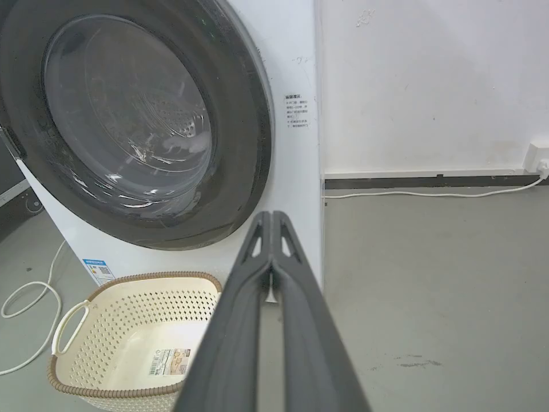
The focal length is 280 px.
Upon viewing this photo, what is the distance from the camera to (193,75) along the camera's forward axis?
0.359 m

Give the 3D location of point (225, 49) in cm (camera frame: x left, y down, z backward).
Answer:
(5.7, -18.0, -31.6)

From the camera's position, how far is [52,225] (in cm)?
112.8

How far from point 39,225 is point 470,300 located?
5.063 feet

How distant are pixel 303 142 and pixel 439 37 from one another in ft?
2.109

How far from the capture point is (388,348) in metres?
0.580

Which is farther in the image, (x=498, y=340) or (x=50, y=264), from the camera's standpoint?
(x=50, y=264)

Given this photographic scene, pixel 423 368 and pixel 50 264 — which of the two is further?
pixel 50 264

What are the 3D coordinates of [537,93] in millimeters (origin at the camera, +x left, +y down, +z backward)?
(-761, -326, -801)

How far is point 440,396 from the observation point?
0.499 metres

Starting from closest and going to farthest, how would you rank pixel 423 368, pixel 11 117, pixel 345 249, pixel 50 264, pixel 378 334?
1. pixel 11 117
2. pixel 423 368
3. pixel 378 334
4. pixel 345 249
5. pixel 50 264

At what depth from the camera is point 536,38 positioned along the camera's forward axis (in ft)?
2.380

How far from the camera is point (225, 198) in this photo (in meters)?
0.444

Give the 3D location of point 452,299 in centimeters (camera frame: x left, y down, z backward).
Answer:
(-40.7, 21.5, -65.0)

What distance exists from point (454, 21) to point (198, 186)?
2.637ft

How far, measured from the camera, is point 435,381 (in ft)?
1.710

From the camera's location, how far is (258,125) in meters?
0.360

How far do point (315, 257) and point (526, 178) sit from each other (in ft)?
2.813

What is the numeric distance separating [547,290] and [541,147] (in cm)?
47.4

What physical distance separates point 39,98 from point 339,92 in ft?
2.477

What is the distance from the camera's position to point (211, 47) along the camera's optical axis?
323mm

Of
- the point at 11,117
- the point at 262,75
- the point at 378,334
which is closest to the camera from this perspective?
the point at 262,75

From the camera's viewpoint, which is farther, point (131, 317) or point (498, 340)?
point (131, 317)
